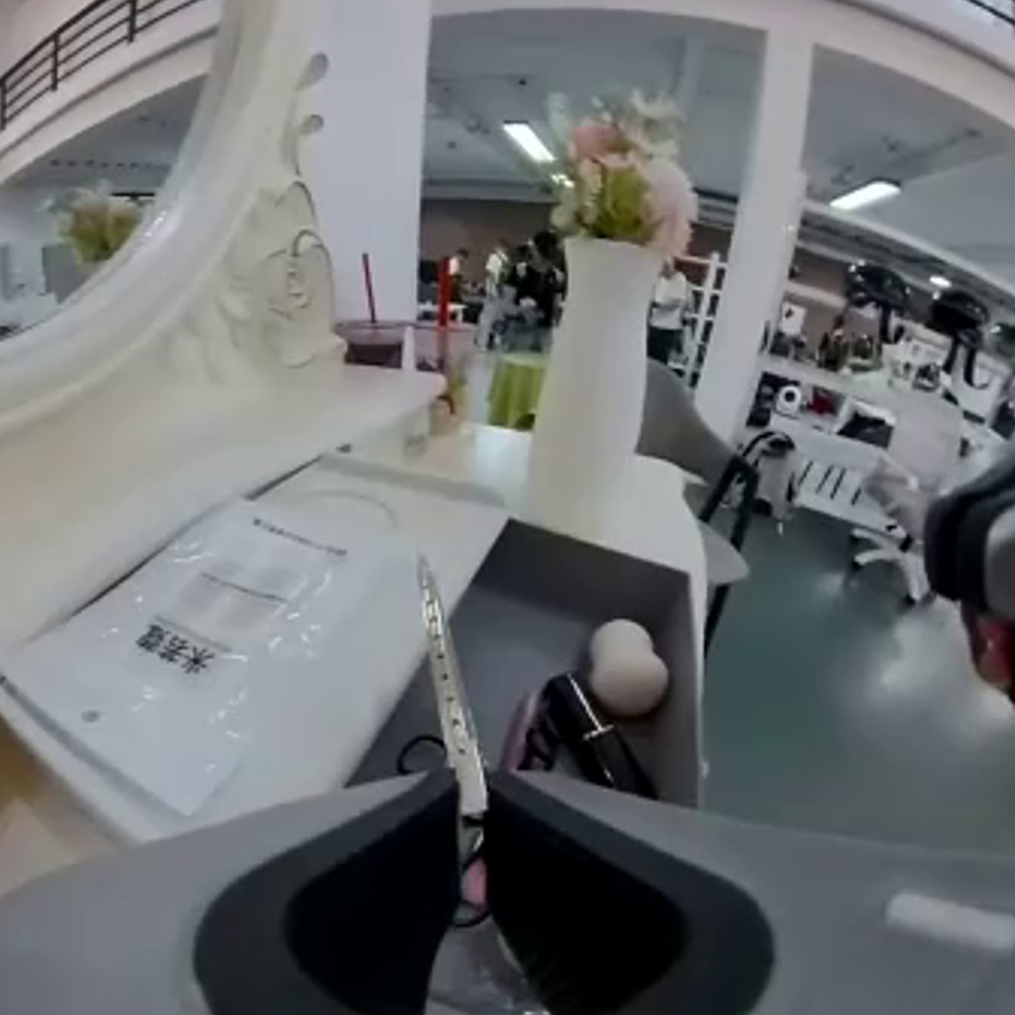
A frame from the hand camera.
how wide the sponge is in cm?

3.9

what depth is the open grey box at
Use cm.

29.5

